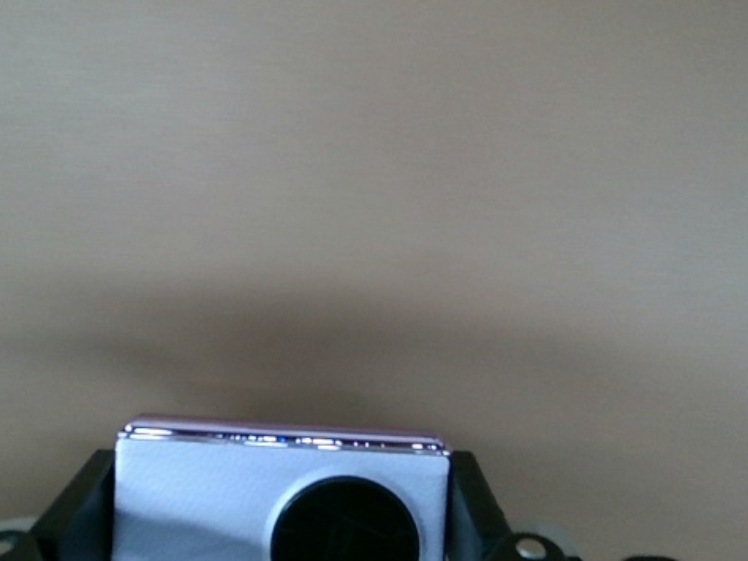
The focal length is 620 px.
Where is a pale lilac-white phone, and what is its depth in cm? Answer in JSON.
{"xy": [283, 519], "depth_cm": 13.0}
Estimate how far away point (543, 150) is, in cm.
24.2
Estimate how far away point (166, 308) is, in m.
0.221
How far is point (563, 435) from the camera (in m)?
0.251
